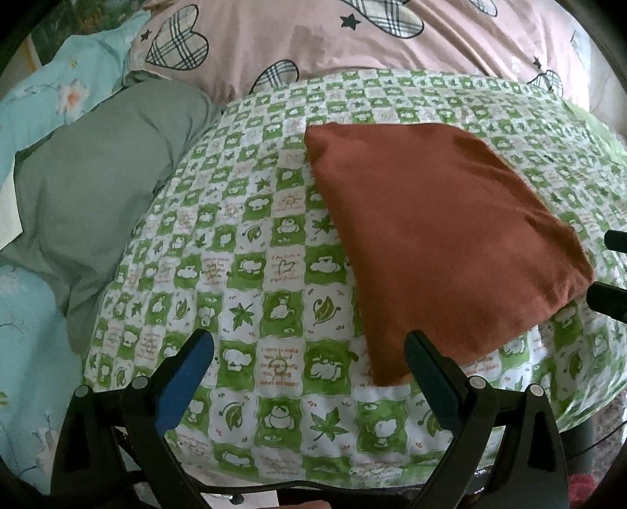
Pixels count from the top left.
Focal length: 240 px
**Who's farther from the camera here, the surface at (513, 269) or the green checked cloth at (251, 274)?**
The green checked cloth at (251, 274) is deeper.

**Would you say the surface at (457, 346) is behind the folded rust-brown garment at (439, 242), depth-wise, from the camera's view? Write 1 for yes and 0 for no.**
0

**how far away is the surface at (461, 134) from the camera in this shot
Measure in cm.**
It's 24.5 centimetres away.

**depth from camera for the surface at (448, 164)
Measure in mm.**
Looks like 221 millimetres.

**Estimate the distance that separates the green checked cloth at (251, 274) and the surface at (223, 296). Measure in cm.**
roughly 3.6 centimetres

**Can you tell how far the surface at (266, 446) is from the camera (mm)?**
The camera is 148 millimetres from the surface at (266, 446).

